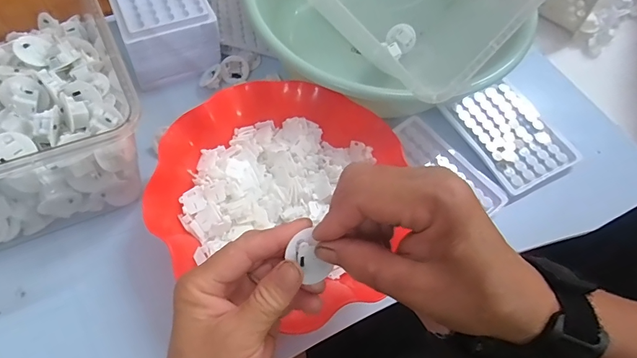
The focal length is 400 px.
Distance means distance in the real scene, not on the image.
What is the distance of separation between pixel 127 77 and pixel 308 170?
182mm

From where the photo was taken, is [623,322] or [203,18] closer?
[623,322]

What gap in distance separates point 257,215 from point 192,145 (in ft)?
0.295

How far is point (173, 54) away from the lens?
0.415 m

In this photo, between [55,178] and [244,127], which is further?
[244,127]

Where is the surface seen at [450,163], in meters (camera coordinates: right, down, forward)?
(0.134, -0.016, 0.430)

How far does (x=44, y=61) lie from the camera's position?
0.321 metres

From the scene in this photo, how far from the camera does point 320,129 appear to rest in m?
0.401

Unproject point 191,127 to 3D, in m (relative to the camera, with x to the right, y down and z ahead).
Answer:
(-0.119, -0.048, 0.358)

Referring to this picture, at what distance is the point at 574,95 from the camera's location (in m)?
0.502

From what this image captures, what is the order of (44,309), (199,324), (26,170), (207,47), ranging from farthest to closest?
(207,47)
(44,309)
(26,170)
(199,324)

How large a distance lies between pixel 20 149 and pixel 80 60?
104 mm

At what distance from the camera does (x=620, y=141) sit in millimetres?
481

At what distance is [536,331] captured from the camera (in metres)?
0.204

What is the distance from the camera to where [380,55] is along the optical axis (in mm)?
337

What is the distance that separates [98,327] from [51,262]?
7.5cm

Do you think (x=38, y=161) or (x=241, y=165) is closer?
(x=38, y=161)

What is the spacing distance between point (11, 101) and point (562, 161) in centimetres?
52.5

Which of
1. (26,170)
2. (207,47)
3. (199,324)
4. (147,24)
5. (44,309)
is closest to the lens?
(199,324)

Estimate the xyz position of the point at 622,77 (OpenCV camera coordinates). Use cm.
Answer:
(42.7, -14.4, 61.4)

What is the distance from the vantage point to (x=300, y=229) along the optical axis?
0.231m

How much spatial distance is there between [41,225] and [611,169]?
0.588 metres

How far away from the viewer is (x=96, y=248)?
35.0 cm
